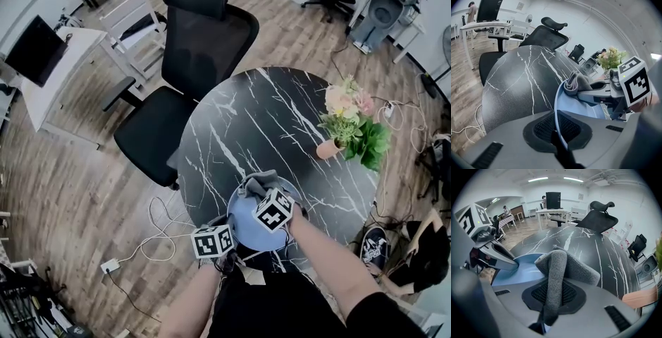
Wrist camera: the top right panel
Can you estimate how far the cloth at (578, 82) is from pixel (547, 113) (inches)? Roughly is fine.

Approximately 5 inches

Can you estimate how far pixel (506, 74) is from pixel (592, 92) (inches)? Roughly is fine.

Approximately 9 inches

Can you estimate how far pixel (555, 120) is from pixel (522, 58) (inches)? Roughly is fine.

Approximately 9 inches

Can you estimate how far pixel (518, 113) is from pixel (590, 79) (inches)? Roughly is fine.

Approximately 24 inches

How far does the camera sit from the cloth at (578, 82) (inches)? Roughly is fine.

Approximately 6 inches

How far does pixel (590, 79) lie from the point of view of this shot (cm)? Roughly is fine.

Approximately 51 centimeters

